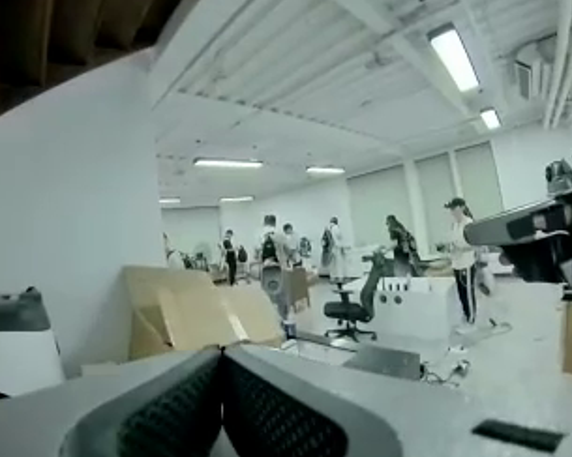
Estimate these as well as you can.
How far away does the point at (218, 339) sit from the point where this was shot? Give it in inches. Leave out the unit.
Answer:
38.1
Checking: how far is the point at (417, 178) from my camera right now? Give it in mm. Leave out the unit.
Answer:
5786
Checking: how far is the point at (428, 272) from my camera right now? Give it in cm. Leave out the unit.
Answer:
468.0
